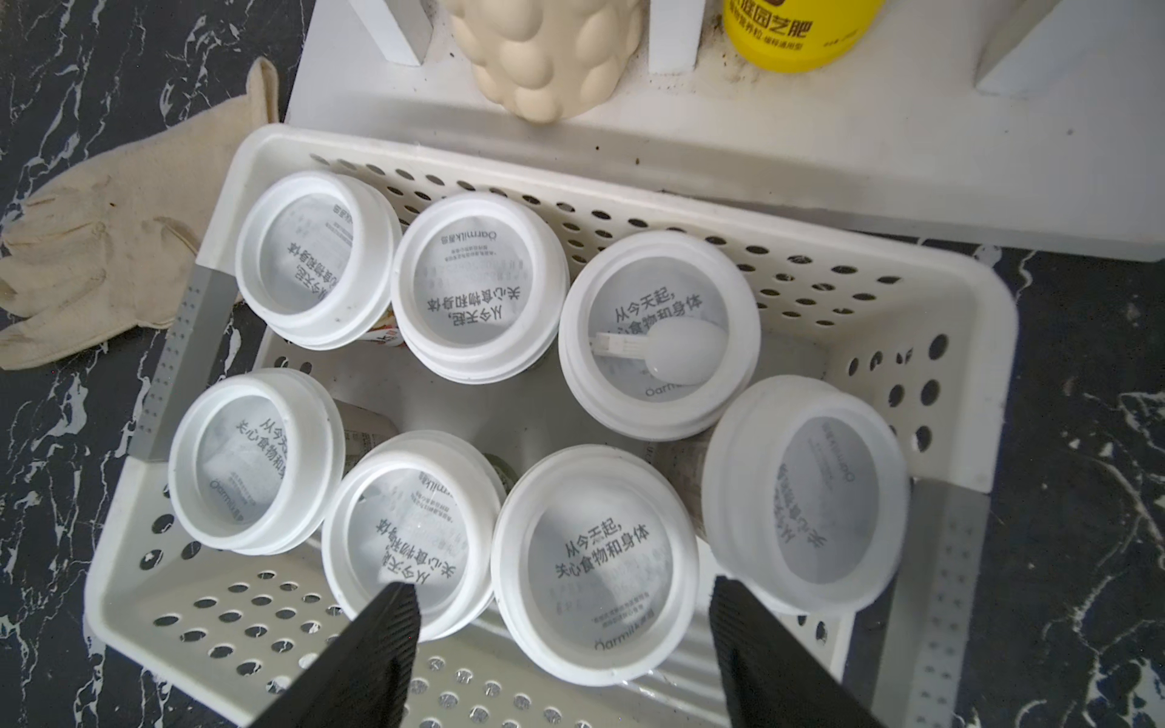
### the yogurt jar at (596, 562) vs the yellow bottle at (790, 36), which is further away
yellow bottle

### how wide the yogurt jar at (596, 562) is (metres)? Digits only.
0.068

